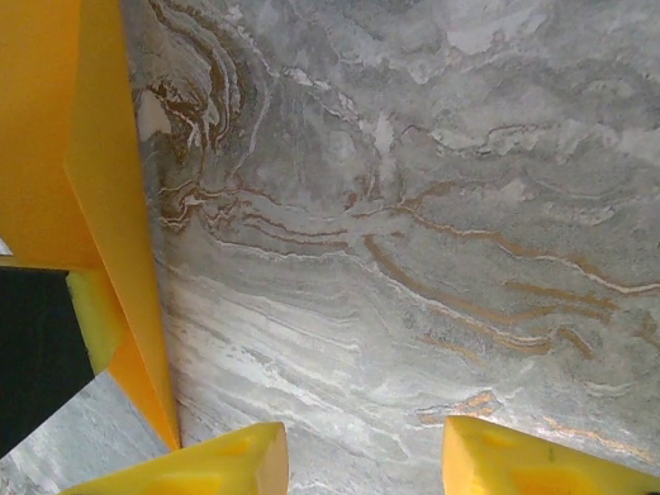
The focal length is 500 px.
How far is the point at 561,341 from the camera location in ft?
0.34

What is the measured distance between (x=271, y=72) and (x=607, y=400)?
12.0cm

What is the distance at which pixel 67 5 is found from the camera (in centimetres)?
19.0

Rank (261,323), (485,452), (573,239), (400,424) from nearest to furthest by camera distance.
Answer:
1. (485,452)
2. (573,239)
3. (400,424)
4. (261,323)

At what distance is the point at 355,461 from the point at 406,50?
0.382ft

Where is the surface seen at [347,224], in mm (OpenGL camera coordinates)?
(5, 6, -136)

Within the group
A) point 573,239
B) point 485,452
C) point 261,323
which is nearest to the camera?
point 485,452

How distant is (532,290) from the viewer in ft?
0.34

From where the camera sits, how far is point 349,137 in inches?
5.14

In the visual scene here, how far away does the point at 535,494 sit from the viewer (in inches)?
2.75

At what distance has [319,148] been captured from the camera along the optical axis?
138 millimetres

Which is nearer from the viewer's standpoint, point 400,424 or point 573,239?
point 573,239

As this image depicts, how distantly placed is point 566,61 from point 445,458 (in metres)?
0.08

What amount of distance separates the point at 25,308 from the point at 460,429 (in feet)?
0.42

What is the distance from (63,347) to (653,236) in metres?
0.16

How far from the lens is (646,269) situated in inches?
3.53

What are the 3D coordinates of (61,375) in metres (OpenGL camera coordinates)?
(-0.082, -0.039, -0.155)

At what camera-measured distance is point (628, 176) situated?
89mm

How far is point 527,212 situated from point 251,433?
70 mm

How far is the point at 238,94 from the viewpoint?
0.16m

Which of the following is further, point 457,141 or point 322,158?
point 322,158

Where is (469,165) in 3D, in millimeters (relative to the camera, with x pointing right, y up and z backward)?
(31, 19, -110)

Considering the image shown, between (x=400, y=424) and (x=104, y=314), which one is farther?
(x=104, y=314)
